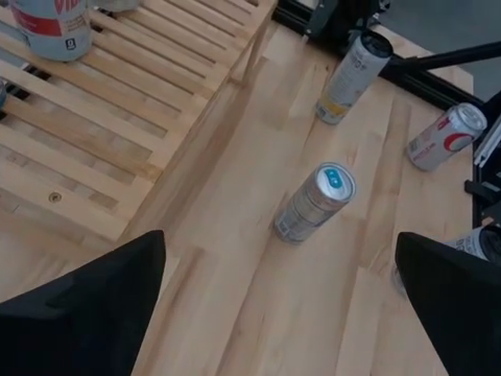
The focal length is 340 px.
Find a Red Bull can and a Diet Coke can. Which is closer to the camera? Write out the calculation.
Red Bull can: pixel (52, 20), depth ≈ 26.4 cm
Diet Coke can: pixel (460, 124), depth ≈ 52.7 cm
Compare the depths: 26.4 < 52.7
Closer: Red Bull can
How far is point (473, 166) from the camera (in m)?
0.680
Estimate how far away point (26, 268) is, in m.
0.366
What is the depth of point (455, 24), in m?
2.843
